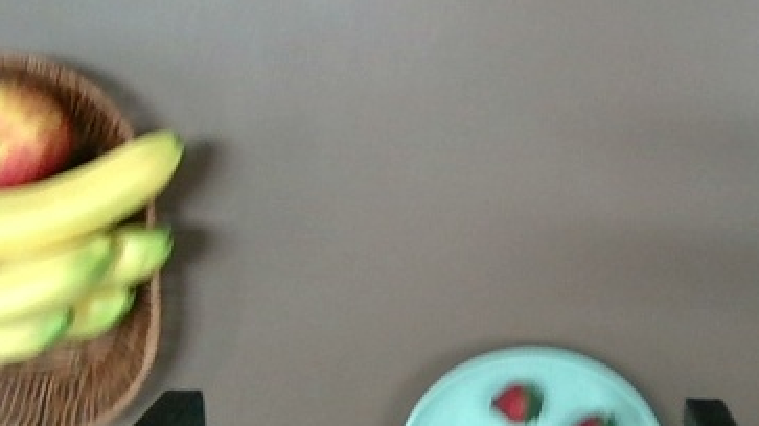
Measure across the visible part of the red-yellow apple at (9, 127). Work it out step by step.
Real size ≈ 7.0 cm
Endpoints: (9, 80), (9, 186)
Apparent size = 186 − 80 = 106 px
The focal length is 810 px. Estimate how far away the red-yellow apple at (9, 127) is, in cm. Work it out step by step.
Depth = focal length × real size / apparent size = 810 × 7.0 / 106 = 53.5 cm
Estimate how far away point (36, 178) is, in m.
0.534
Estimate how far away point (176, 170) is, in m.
0.587
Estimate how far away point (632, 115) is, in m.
0.575
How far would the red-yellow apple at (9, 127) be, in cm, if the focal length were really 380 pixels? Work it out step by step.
Depth = focal length × real size / apparent size = 380 × 7.0 / 106 = 25.1 cm
